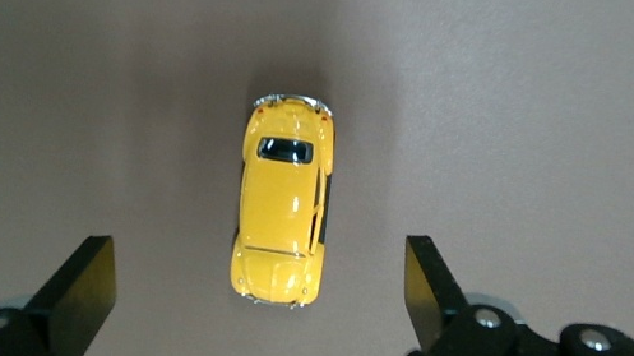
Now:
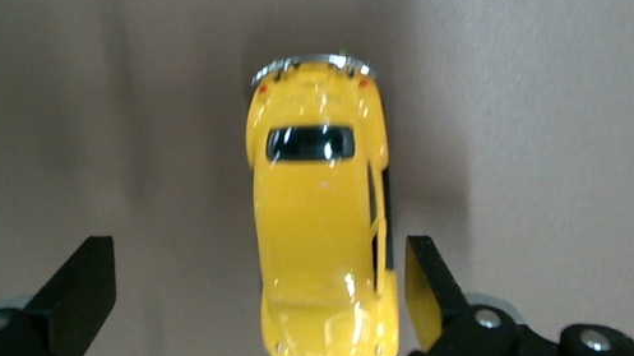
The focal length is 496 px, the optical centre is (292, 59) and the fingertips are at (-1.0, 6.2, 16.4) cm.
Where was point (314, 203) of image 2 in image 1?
[281, 189]
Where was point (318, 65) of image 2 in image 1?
[297, 101]
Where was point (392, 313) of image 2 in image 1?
[318, 268]
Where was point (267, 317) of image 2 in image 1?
[236, 259]
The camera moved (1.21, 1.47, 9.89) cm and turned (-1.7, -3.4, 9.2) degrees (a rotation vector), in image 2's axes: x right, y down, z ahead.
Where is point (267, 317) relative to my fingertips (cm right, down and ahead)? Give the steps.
In image 1: (236, 259)
Lens distortion: small
Without the rotation = (236, 259) rotated by (1.7, 3.4, -9.2) degrees = (297, 245)
Shift in y = 245 - 317 = -72 px
Pixels from centre = 245 - 59 = 186 px
Depth = (focal length * move down - pixels from centre * move ahead) / shift = (496 * 1.47 - 186 * 9.89) / (-72) = (729.12 - 1839.54) / (-72) = -1110.42 / (-72) = 15.4 cm
Right of the camera = (x - centre x) * depth / focal length = (267 - 292) * 15.4 / 496 = -0.8 cm
Down from the camera = (y - centre y) * depth / focal length = (317 - 59) * 15.4 / 496 = 8.0 cm
From the fingertips = (right, down, depth) - fingertips = (-0.8, 8.0, 15.4) - (-1.0, 6.2, 16.4) = (0.2, 1.8, -1.0) cm
Would closing now pinch that exact spot? maybe
